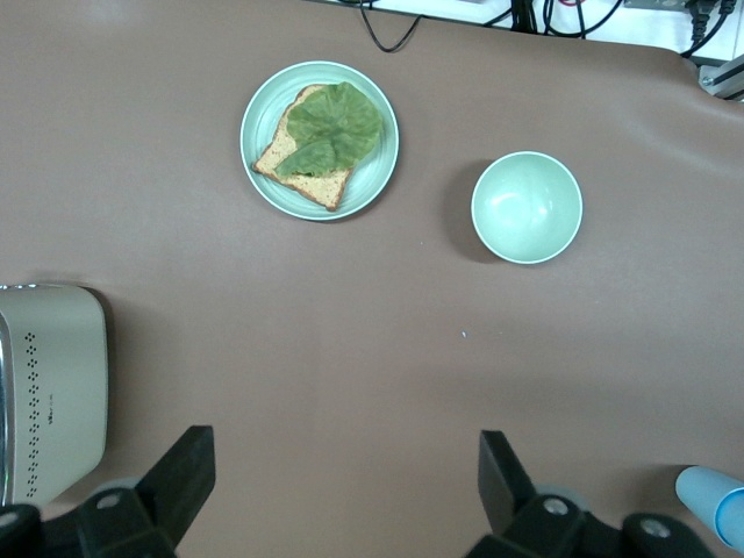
**Question:** Tell me the width of the pale green plate at column 274, row 95 in the real world.
**Answer:** 19.9cm

**Question:** Tell me the width of the pale green bowl in the real world.
**Answer:** 13.6cm

**Question:** Tell me the width of the lettuce leaf in the real world.
**Answer:** 11.7cm

**Question:** Which one's nearer, the pale green bowl or the toaster?
**Answer:** The toaster

